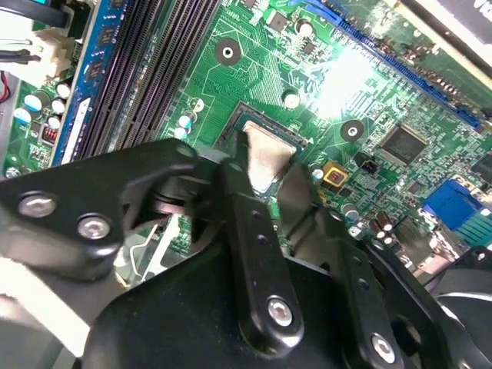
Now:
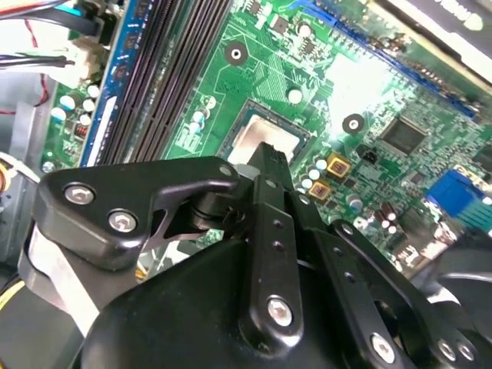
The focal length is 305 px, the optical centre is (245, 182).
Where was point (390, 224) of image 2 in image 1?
[386, 235]
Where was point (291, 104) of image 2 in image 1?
[287, 108]
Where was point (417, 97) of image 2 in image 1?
[419, 104]
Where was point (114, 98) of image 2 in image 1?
[88, 99]
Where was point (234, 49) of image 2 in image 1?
[225, 47]
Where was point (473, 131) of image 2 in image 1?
[474, 140]
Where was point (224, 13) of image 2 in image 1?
[216, 6]
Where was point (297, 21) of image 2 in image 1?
[297, 19]
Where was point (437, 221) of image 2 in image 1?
[431, 230]
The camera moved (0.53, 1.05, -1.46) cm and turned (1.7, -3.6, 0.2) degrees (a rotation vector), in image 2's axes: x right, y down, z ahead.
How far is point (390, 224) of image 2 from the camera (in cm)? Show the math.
Match in image 1: (386, 235)
Lens distortion: small
With the camera's turn undone = (386, 235) rotated by (-1.7, 3.6, -0.2) degrees = (411, 246)
Disparity in y = 246 - 224 = 22 px
Pixels from centre = 246 - 182 = 64 px
Depth = (focal length * move down - pixels from centre * move ahead) / disparity = (305 * 1.05 - 64 * (-1.46)) / 22 = (320.25 - (-93.44)) / 22 = 413.69 / 22 = 18.8 cm
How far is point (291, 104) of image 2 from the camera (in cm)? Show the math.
Match in image 1: (287, 108)
Lens distortion: small
With the camera's turn undone = (287, 108) rotated by (-1.7, 3.6, -0.2) degrees = (306, 117)
Disparity in x = 306 - 291 = 15 px
Pixels from centre = 306 - 245 = 61 px
Depth = (focal length * move right - pixels from centre * move ahead) / disparity = (305 * 0.53 - 61 * (-1.46)) / 15 = (161.65 - (-89.06)) / 15 = 250.71 / 15 = 16.7 cm
